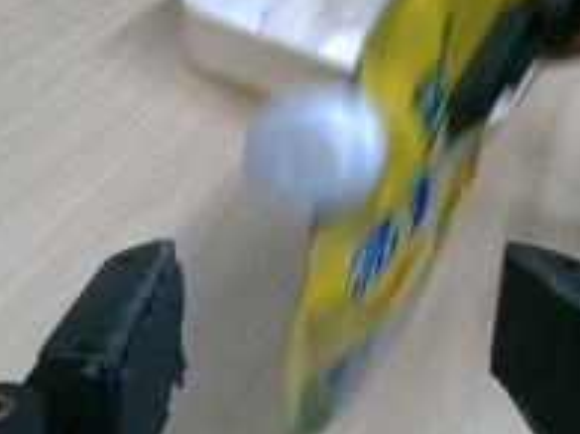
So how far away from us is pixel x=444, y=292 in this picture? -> 356 mm
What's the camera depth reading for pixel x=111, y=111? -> 405 mm
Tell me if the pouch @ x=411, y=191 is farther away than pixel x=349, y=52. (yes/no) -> No
